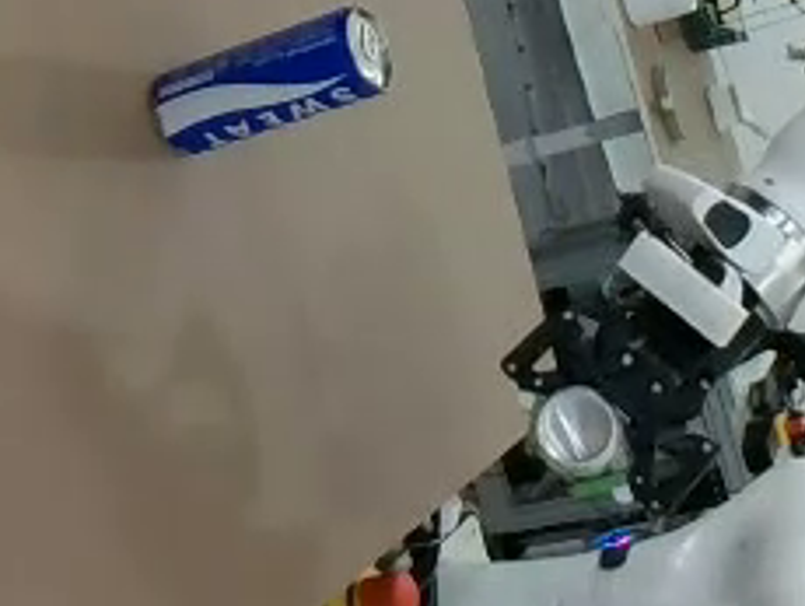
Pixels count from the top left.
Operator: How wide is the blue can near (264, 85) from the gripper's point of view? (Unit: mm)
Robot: about 52 mm
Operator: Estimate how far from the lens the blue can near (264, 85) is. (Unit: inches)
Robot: about 28 in
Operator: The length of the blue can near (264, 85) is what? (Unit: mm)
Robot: about 139 mm
